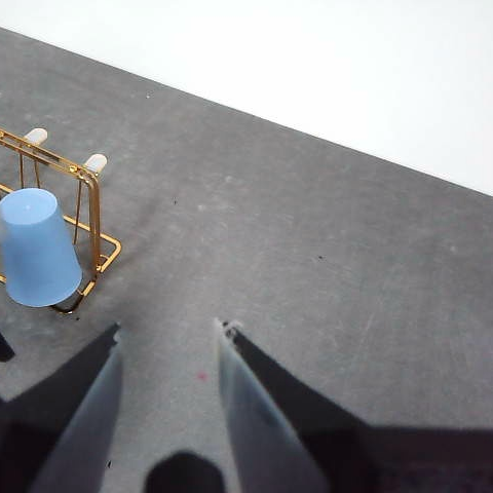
Query: Hey, can you tell me whether the gripper is to the left of the ribbed blue cup?
[A] Yes
[B] No
Result: B
Query: Does the gripper undershoot the ribbed blue cup with its fingertips when it advances 240 millimetres in its pointing direction?
[A] No
[B] Yes
Result: B
